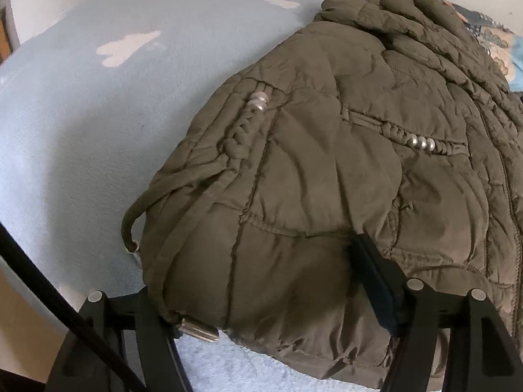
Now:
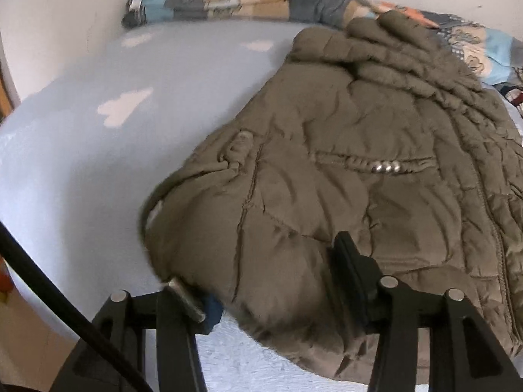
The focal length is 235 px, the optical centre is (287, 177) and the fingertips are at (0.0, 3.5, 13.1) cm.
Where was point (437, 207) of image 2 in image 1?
[470, 198]
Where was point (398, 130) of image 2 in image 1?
[434, 107]
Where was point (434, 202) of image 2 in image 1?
[468, 192]
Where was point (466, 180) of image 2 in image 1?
[494, 175]
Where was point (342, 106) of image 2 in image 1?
[378, 68]
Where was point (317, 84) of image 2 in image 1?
[351, 42]
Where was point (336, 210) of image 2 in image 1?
[365, 190]
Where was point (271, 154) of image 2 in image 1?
[296, 106]
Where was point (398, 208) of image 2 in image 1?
[432, 192]
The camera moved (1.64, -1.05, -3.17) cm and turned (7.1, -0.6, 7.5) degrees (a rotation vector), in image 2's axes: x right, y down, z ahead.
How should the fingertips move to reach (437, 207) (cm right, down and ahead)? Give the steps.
Match in image 1: (470, 198)
Lens distortion: too large to triangulate
Depth by eye ≈ 15.8 cm
Right of the camera ≈ 11.9 cm
Down from the camera ≈ 2.4 cm
Offset = (right, down, depth) - fingertips = (11.9, 2.4, 15.8) - (0.0, 3.5, 13.1) = (11.9, -1.1, 2.7) cm
Between the fingers? no
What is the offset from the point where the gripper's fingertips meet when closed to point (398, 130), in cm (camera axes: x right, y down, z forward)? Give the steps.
Match in image 1: (434, 107)
Lens distortion: too large to triangulate
Depth by eye ≈ 21.6 cm
Right of the camera ≈ 11.3 cm
Down from the camera ≈ -4.8 cm
Offset = (right, down, depth) - fingertips = (11.3, -4.8, 21.6) - (0.0, 3.5, 13.1) = (11.3, -8.3, 8.5) cm
Between the fingers? no
